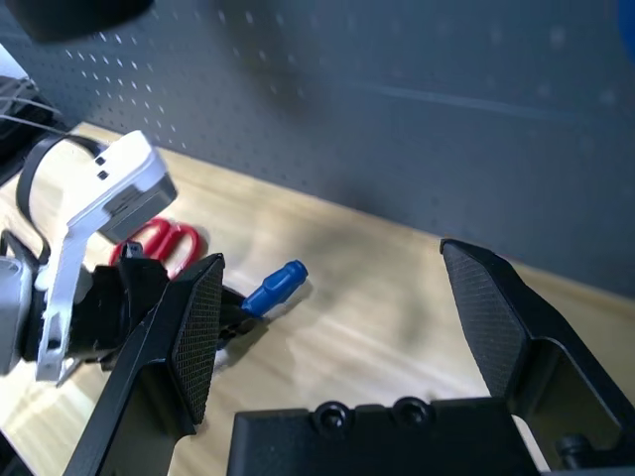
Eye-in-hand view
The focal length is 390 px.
What distance separates the spot at (547, 416) from the camera (centimetres)? No need to be exact. Format: JSON
Answer:
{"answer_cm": 8}
Find the distance between the spot at (153, 417) and the camera. (in centimetres) No need to be exact. Format: JSON
Answer:
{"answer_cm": 9}
Quick one: depth of the screwdriver at (277, 287) (centimetres)? No need to be exact. Format: JSON
Answer:
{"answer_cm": 29}
Is the spot at (160, 351) nearer than 4 centimeters to the camera or not? Format: JSON
Answer:
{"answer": false}
camera to the spot at (243, 316) distance pls
(in centimetres) No need to be exact. Format: JSON
Answer:
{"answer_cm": 28}
How far does the camera sit from the spot at (556, 367) (centimetres)? No need to be exact. Format: JSON
Answer:
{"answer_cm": 8}
I'm checking: the spot at (46, 370) further than 10 centimeters from the camera? Format: JSON
Answer:
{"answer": true}
